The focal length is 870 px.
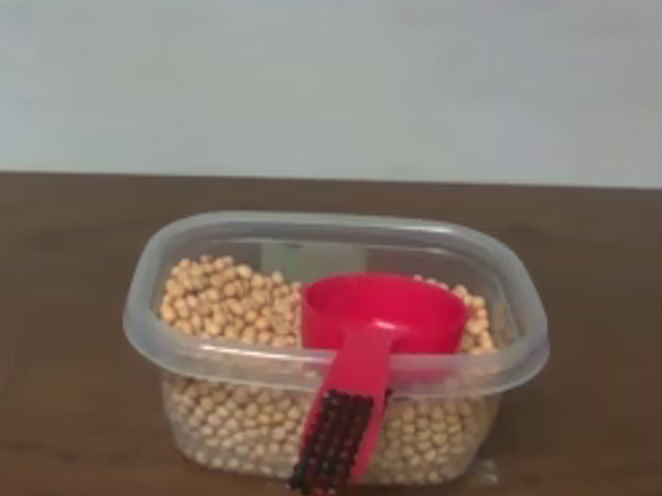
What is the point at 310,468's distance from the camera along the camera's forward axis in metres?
0.247

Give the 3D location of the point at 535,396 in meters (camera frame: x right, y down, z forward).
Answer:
(0.093, 0.069, 0.417)

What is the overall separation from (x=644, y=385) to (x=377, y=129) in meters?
0.262

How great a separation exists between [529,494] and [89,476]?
0.583 ft

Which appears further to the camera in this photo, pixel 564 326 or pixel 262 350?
pixel 564 326

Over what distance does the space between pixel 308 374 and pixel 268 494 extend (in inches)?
2.76

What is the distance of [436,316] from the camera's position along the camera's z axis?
0.360m

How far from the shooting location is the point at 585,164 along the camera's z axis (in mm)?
641

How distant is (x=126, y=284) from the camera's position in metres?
0.477

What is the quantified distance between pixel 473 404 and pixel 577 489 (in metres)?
0.073

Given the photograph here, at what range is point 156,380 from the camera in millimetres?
400

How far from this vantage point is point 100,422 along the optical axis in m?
0.368

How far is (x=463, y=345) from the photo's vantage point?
351 mm

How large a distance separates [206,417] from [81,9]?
0.339 metres

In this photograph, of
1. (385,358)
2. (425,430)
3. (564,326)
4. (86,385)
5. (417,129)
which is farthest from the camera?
(417,129)

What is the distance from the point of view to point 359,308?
36.5cm

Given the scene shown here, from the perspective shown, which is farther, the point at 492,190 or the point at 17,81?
the point at 492,190

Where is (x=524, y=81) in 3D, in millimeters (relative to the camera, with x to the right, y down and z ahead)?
(125, -109, 608)

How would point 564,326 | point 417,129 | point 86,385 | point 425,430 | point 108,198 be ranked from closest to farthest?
point 425,430
point 86,385
point 564,326
point 108,198
point 417,129

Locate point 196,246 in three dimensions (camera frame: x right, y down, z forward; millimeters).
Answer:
(-60, 0, 384)

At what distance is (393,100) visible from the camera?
60.6 centimetres

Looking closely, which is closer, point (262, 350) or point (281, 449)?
point (262, 350)

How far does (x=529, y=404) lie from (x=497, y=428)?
0.087 feet
